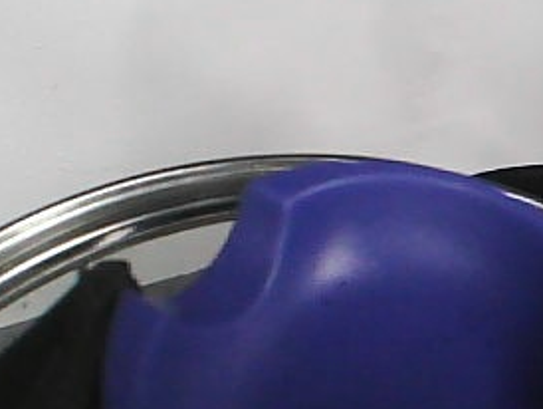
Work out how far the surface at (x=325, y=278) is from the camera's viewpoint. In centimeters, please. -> 12 cm.
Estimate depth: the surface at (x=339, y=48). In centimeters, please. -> 53 cm.
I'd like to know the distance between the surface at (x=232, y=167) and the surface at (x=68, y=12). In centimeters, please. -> 28 cm.
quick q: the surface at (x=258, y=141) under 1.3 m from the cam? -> Yes.
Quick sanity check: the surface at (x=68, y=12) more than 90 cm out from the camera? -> No.
